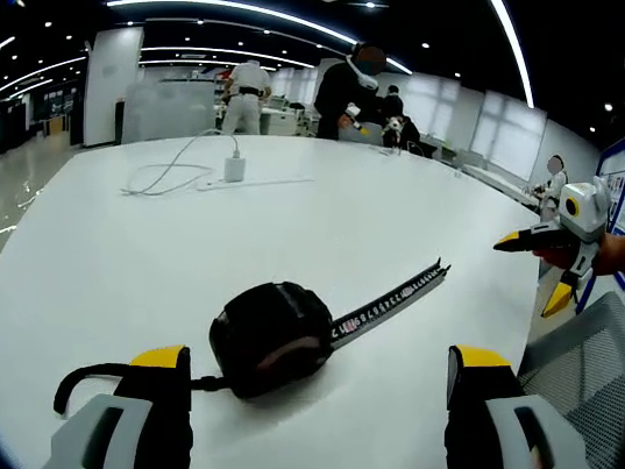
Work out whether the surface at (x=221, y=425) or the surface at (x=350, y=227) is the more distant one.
the surface at (x=350, y=227)
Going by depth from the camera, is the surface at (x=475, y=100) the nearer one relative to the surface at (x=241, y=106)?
no
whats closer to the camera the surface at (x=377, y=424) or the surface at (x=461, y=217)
the surface at (x=377, y=424)
